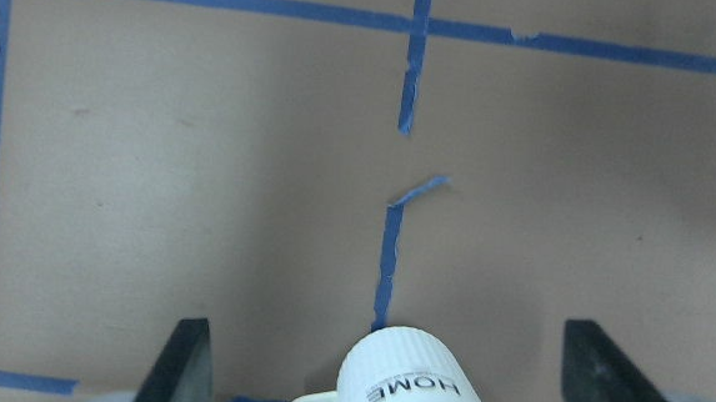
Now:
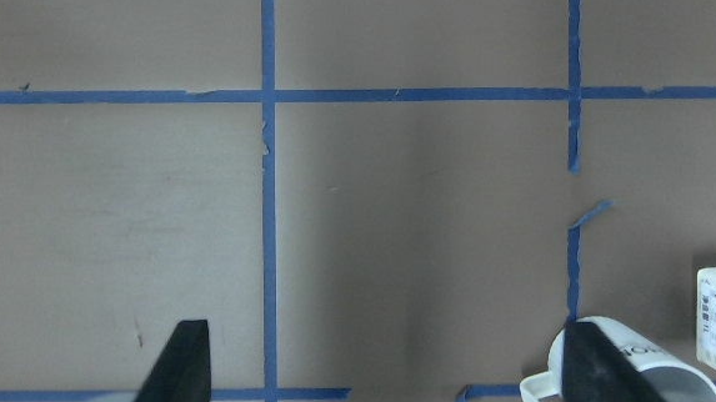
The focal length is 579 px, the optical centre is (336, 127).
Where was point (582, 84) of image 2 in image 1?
[431, 14]
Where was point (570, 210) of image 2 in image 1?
[394, 182]
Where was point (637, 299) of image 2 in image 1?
[469, 309]
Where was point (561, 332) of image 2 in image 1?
[362, 342]
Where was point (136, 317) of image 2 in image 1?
out of view
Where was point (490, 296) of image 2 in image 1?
[273, 283]
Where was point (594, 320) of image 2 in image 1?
[404, 330]
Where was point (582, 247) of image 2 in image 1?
[404, 233]
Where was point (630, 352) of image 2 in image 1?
[412, 386]
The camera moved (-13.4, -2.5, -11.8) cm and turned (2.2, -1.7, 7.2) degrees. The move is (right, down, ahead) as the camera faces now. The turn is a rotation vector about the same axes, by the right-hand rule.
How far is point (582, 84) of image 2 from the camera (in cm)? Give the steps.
Same point in image 1: (431, 14)
Lens distortion: small
Corrected for the turn = (431, 14) rotated by (-2.2, 1.7, -7.2) degrees = (434, 24)
Disparity in x = 434 − 582 = -148 px
Pixels from centre = 434 − 336 = 98 px
Depth = (focal length × move right − pixels from centre × move ahead) / disparity = (579 × (-13.4) − 98 × (-11.8)) / (-148) = (-7758.6 − (-1156.4)) / (-148) = -6602.2 / (-148) = 44.6 cm
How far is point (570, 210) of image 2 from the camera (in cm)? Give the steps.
Same point in image 1: (394, 182)
Lens distortion: small
Corrected for the turn = (394, 182) rotated by (-2.2, 1.7, -7.2) degrees = (420, 196)
Disparity in x = 420 − 570 = -150 px
Pixels from centre = 420 − 336 = 84 px
Depth = (focal length × move right − pixels from centre × move ahead) / disparity = (579 × (-13.4) − 84 × (-11.8)) / (-150) = (-7758.6 − (-991.2)) / (-150) = -6767.4 / (-150) = 45.1 cm
